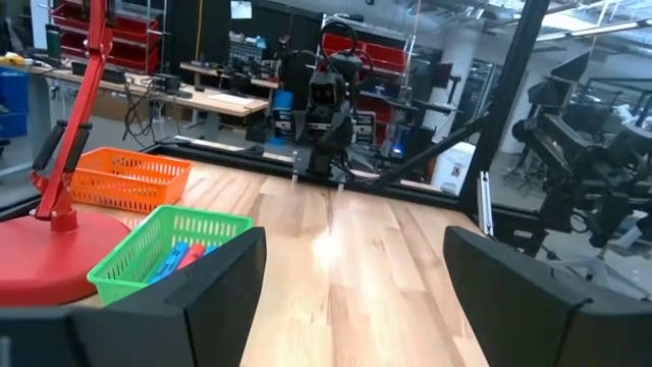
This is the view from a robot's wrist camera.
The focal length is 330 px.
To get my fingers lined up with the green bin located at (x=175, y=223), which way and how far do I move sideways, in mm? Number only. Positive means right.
-200
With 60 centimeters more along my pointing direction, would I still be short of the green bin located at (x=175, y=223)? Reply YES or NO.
NO
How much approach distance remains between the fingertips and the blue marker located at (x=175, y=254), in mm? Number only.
229
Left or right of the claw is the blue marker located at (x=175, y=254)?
left
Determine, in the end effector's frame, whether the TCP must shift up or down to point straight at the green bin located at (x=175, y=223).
down
